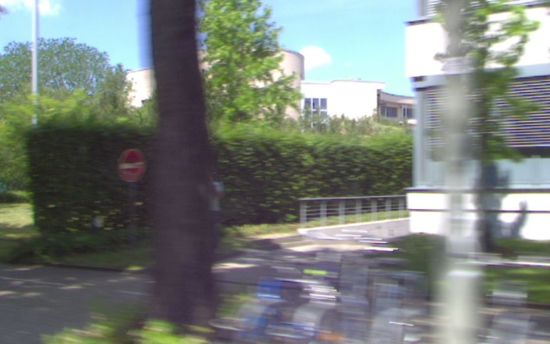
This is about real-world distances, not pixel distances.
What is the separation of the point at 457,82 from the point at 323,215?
52.1 feet

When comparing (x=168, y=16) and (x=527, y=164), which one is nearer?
(x=168, y=16)

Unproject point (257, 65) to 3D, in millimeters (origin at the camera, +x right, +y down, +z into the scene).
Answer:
(-780, -4665, 30370)

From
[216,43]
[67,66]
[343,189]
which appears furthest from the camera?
[67,66]

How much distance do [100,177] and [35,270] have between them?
3.24 metres

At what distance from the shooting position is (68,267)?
13.0 meters

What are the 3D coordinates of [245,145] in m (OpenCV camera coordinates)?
(-0.86, -0.76, 19.53)

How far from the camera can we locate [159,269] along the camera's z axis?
19.4 ft

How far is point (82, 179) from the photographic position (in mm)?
15246

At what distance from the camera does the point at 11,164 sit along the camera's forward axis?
693 inches

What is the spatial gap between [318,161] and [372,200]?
478cm

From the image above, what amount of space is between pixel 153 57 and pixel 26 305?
4.85 metres

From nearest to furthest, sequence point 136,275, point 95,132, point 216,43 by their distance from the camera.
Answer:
point 136,275 → point 95,132 → point 216,43

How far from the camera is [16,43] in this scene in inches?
2322

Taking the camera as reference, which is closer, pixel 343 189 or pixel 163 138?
pixel 163 138

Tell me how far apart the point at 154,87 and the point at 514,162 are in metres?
9.55

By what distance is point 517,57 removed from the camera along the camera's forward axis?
13842 millimetres

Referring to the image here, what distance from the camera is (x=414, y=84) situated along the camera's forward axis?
1758cm

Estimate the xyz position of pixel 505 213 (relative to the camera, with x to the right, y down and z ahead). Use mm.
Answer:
(5694, 981, 16178)

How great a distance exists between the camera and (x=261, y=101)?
99.7ft

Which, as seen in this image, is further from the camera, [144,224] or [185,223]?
[144,224]

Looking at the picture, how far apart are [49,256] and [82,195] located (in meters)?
1.73

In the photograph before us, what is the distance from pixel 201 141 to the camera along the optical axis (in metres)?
5.82
